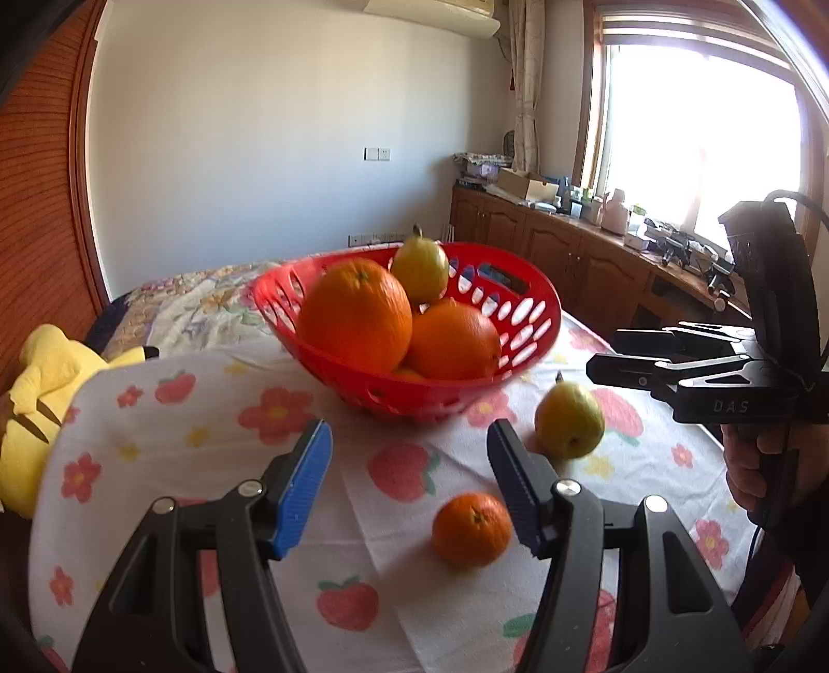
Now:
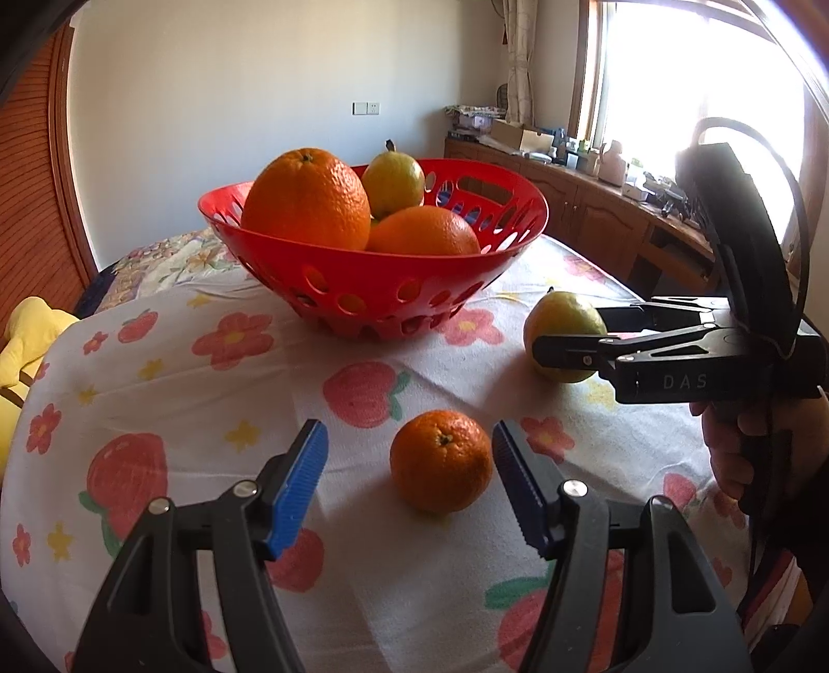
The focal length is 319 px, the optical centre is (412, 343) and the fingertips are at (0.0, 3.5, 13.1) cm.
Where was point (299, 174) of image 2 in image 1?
[357, 295]
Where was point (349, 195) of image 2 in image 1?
[400, 314]
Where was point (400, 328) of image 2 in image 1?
[434, 418]
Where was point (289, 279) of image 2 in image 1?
[347, 387]
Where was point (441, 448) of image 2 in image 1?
[475, 525]
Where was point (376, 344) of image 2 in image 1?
[410, 426]
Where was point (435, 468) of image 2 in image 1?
[471, 539]
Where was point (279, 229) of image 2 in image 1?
[338, 343]
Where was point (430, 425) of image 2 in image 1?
[466, 507]
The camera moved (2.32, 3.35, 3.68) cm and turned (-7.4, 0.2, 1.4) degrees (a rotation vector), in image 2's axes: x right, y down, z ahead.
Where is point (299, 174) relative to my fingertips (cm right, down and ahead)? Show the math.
In image 1: (357, 295)
Lens distortion: too large to triangulate
Depth ≈ 13.3 cm
Right of the camera ≈ -5.5 cm
Down from the camera ≈ -8.3 cm
From the fingertips = (right, down, depth) − fingertips = (-5.5, -8.3, 13.3) − (0.0, 3.5, 13.1) = (-5.5, -11.8, 0.2) cm
Would the fingertips close on that exact spot? no
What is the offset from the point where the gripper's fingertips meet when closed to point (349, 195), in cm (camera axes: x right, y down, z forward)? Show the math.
In image 1: (400, 314)
Lens distortion: too large to triangulate
Depth ≈ 15.3 cm
Right of the camera ≈ -3.3 cm
Down from the camera ≈ -7.8 cm
From the fingertips = (right, down, depth) − fingertips = (-3.3, -7.8, 15.3) − (0.0, 3.5, 13.1) = (-3.3, -11.3, 2.2) cm
Would the fingertips close on that exact spot? no
